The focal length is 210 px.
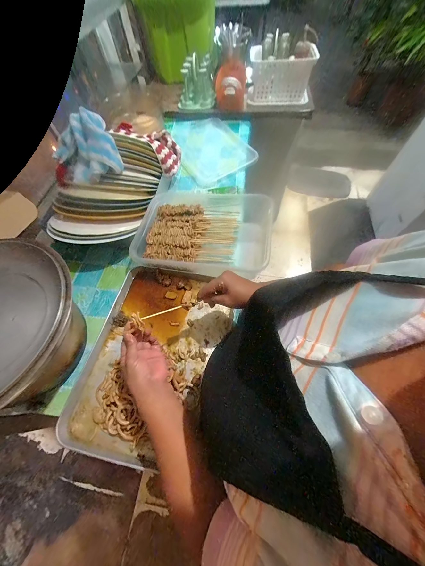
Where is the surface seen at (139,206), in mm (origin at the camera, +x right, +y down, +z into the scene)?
(-211, -219, 601)

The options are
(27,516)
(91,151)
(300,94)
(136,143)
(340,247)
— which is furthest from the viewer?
(340,247)

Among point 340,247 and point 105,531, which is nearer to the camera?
point 105,531

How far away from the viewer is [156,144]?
649 millimetres

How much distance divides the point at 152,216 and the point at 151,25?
0.957m

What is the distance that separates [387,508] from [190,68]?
126.7 centimetres

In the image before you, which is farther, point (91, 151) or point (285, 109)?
point (285, 109)

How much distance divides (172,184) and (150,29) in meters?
0.757

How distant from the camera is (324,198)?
1582mm

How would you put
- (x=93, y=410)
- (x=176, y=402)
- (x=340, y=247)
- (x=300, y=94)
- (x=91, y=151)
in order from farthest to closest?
(x=340, y=247) > (x=300, y=94) > (x=91, y=151) > (x=93, y=410) > (x=176, y=402)

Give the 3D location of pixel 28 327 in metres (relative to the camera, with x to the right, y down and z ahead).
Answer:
(-0.350, 0.084, 0.396)

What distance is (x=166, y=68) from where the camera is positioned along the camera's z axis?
1.030m

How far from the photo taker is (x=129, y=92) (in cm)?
128.1

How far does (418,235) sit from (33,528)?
5.314 feet

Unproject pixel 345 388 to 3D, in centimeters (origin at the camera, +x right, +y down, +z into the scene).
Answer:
(10.1, 8.0, 15.9)

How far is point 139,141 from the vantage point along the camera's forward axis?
1.988ft

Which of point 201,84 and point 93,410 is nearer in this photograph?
point 93,410

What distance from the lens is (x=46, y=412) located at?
16.88 inches

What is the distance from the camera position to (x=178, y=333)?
50.3cm

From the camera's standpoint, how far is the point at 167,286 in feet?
1.846

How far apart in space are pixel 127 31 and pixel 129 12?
8.1 centimetres

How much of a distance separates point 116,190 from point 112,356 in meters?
0.436

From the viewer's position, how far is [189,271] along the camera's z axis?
55.2 centimetres
